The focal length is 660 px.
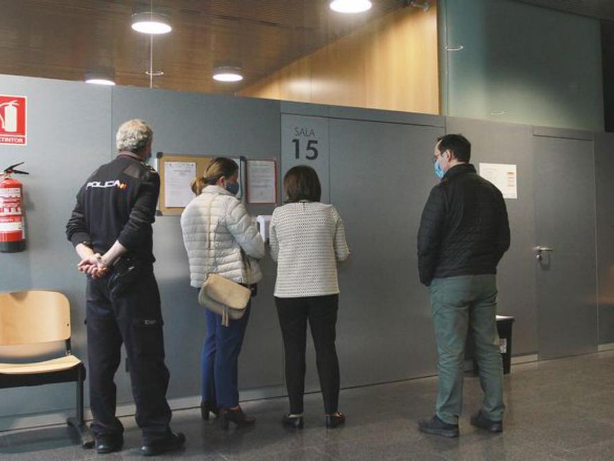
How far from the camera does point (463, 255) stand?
3.37 meters

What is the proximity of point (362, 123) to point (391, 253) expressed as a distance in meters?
1.01

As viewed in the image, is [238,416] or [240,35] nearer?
[238,416]

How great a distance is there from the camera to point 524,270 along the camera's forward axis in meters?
5.58

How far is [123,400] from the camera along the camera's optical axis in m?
4.10

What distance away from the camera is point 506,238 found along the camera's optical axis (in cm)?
355

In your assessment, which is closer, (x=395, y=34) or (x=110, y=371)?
(x=110, y=371)

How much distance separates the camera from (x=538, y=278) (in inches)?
222

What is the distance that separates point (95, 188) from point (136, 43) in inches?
72.5

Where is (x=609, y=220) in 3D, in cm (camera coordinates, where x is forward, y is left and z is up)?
(616, -292, 9)

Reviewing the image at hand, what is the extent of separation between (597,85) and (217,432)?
5190 millimetres

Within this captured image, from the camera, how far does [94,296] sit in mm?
3322

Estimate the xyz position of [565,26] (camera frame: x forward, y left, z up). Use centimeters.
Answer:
(635, -256, 201)

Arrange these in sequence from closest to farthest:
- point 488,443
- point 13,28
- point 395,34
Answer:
1. point 488,443
2. point 13,28
3. point 395,34

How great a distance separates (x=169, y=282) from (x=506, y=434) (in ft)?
7.33

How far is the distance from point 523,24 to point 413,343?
128 inches

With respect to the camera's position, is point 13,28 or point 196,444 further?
point 13,28

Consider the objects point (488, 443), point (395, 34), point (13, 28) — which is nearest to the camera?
point (488, 443)

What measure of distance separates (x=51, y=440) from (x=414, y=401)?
86.8 inches

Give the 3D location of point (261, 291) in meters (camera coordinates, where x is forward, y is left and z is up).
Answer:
(4.52, 0.31, -0.42)

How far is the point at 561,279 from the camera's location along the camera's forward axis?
5.79 metres

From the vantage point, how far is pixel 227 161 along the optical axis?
3.83 metres

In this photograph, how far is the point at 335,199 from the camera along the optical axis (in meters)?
4.78
